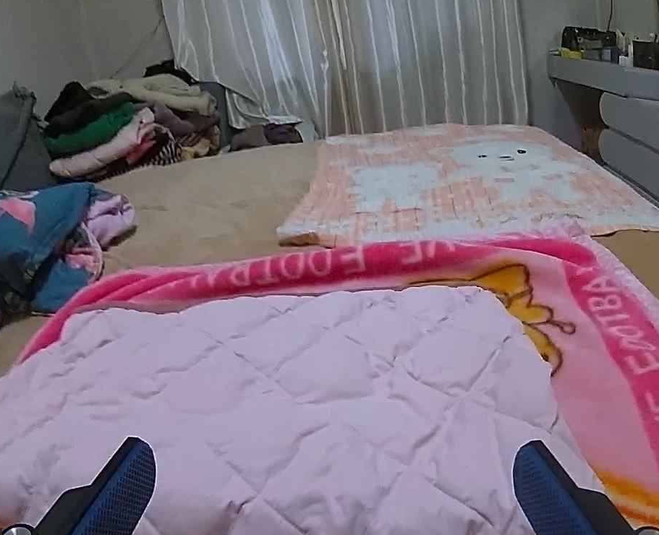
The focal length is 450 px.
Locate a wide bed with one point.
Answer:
[230,194]

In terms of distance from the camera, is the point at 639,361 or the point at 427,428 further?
the point at 639,361

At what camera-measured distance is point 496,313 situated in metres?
0.39

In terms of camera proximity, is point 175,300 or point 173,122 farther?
point 173,122

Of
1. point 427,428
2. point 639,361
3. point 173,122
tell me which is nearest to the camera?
point 427,428

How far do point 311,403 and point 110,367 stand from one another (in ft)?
0.73

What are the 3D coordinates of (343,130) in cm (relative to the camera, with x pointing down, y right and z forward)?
(-82.1, 8.4, 256.5)

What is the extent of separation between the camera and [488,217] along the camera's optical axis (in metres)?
0.77

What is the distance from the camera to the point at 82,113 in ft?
5.92

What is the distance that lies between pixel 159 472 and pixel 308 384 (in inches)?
5.16

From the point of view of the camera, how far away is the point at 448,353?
13.52 inches

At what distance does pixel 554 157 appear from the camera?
3.550 ft

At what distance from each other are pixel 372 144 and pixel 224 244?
0.73 m

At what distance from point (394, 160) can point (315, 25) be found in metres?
1.58

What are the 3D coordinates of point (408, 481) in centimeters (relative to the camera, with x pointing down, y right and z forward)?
(12.6, 4.7, 23.9)

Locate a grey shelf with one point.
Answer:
(627, 63)

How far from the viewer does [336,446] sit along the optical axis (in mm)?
270

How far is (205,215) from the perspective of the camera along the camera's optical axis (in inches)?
42.35

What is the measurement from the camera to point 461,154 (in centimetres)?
118.5
